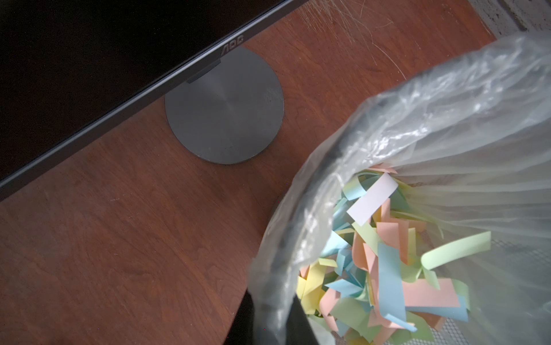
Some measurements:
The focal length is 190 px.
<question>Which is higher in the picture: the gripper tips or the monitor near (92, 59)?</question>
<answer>In the picture, the monitor near (92, 59) appears higher than the gripper tips.</answer>
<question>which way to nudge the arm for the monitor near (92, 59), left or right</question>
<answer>The monitor near (92, 59)? left.</answer>
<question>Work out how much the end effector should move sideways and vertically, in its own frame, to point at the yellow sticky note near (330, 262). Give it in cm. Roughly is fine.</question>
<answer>The sideways and vertical offset from the gripper's axis to the yellow sticky note near (330, 262) is 5 cm to the right and 6 cm down.</answer>
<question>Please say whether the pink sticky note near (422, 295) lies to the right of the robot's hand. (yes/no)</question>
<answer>yes</answer>
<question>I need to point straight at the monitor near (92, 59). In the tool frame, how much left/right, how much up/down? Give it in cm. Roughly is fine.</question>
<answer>Aligning the claw with the monitor near (92, 59) in gripper coordinates takes 11 cm to the left and 9 cm up.</answer>
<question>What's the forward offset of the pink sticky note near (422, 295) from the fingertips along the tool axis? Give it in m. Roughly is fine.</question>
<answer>The pink sticky note near (422, 295) is 0.03 m ahead.</answer>
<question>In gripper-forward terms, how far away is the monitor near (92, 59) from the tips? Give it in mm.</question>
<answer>It's 72 mm.</answer>
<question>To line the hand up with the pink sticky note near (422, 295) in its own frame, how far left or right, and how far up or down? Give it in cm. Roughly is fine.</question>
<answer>To center the pink sticky note near (422, 295) on the tool axis, the gripper moves 12 cm to the right and 6 cm down.</answer>
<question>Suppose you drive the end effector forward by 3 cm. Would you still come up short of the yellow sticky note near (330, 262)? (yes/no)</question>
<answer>yes</answer>
